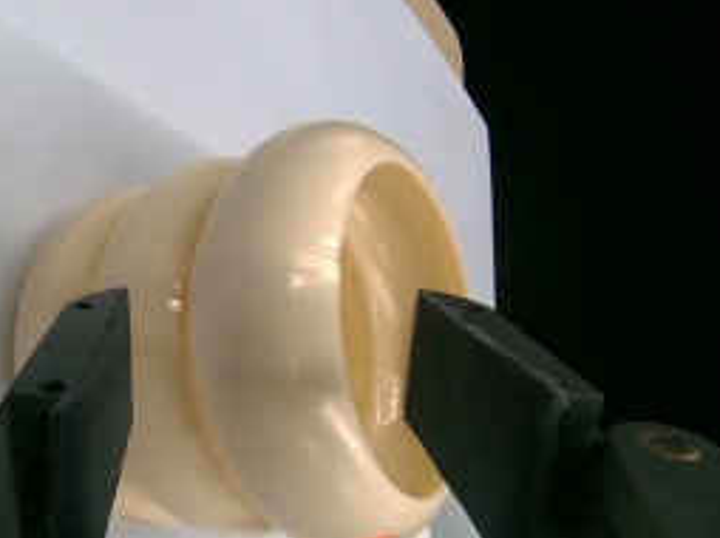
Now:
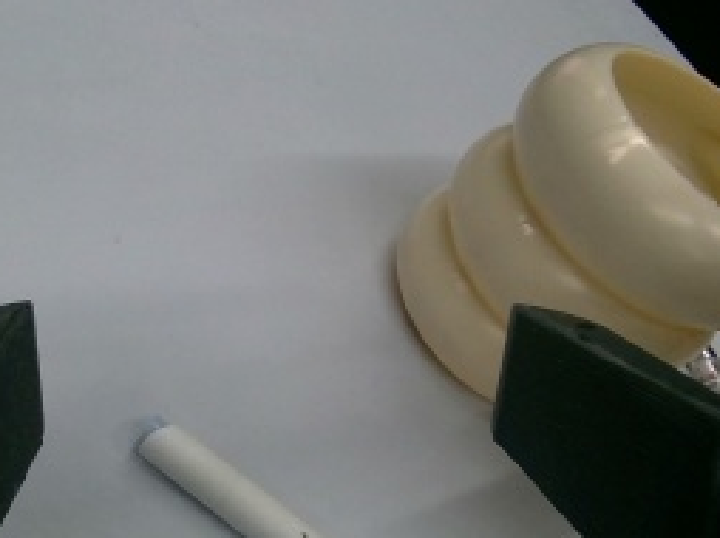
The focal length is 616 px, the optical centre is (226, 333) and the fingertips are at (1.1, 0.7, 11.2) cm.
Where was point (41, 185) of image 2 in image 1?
out of view
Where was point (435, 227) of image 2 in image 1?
[90, 246]
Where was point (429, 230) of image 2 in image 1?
[84, 245]
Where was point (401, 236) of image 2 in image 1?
[68, 226]
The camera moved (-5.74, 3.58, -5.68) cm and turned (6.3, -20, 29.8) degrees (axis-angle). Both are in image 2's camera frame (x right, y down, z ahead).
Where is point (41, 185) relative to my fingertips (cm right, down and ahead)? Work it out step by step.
Match in image 1: out of view, so can't triangulate
Depth: about 20.4 cm
Right of the camera = (x - centre x) * depth / focal length = (41 - 226) * 20.4 / 616 = -6.1 cm
Down from the camera = (y - centre y) * depth / focal length = (185 - 333) * 20.4 / 616 = -4.9 cm
Offset = (right, down, depth) - fingertips = (-6.1, -4.9, 20.4) - (1.1, 0.7, 11.2) = (-7.2, -5.6, 9.2) cm
If I closed now, would that point be between the fingertips? no
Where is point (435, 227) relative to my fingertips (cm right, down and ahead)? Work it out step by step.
Match in image 1: (90, 246)
Lens distortion: small
With the camera's turn undone = (90, 246) rotated by (-6.3, 20, -29.8) degrees = (291, 336)
Shift in x = 291 - 435 = -144 px
Pixels from centre = 291 - 226 = 65 px
Depth = (focal length * move right - pixels from centre * move ahead) / shift = (616 * (-5.74) - 65 * (-5.68)) / (-144) = (-3535.84 - (-369.2)) / (-144) = -3166.64 / (-144) = 22.0 cm
Right of the camera = (x - centre x) * depth / focal length = (435 - 226) * 22.0 / 616 = 7.5 cm
Down from the camera = (y - centre y) * depth / focal length = (227 - 333) * 22.0 / 616 = -3.8 cm
Offset = (right, down, depth) - fingertips = (7.5, -3.8, 22.0) - (1.1, 0.7, 11.2) = (6.4, -4.5, 10.8) cm
If I closed now, would that point be between the fingertips? no
